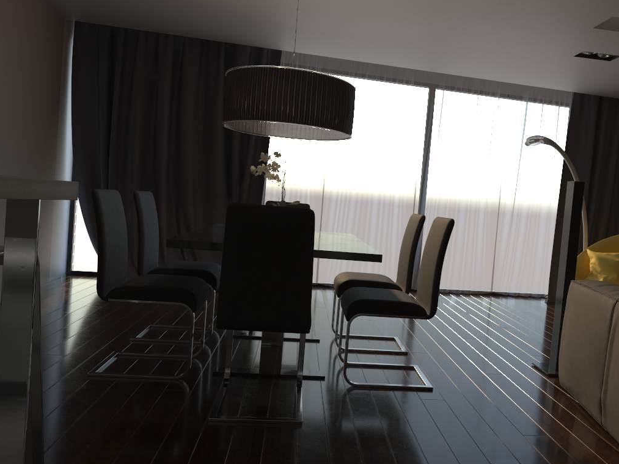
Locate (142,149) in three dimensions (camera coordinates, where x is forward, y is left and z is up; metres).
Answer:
(5.69, 1.69, 0.84)

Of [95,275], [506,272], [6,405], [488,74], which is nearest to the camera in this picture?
[6,405]

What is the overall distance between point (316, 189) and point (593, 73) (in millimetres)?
3147

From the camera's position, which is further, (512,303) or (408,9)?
(512,303)

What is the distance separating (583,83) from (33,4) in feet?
17.2

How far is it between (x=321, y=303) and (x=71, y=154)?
301 centimetres

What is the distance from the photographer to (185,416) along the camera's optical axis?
8.10ft

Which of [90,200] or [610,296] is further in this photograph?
[90,200]

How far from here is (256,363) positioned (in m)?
3.27

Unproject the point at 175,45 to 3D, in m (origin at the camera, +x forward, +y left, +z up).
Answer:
(5.73, 1.37, 1.93)

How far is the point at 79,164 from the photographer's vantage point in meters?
5.74

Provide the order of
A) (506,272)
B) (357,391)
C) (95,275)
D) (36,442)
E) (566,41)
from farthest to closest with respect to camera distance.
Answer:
1. (506,272)
2. (95,275)
3. (566,41)
4. (357,391)
5. (36,442)

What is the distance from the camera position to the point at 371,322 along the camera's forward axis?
15.0 feet

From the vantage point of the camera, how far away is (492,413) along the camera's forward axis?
8.69 feet

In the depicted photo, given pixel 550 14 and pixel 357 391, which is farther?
pixel 550 14

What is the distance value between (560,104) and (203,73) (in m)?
4.26

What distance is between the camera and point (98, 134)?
5773mm

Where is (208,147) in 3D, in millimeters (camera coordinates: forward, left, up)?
(5823, 1052, 894)

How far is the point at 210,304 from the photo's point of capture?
16.0 feet

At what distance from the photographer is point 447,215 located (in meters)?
6.37

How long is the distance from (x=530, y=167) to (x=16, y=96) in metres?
5.39

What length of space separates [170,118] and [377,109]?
2.28 meters

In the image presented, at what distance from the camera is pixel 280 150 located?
6.12 meters
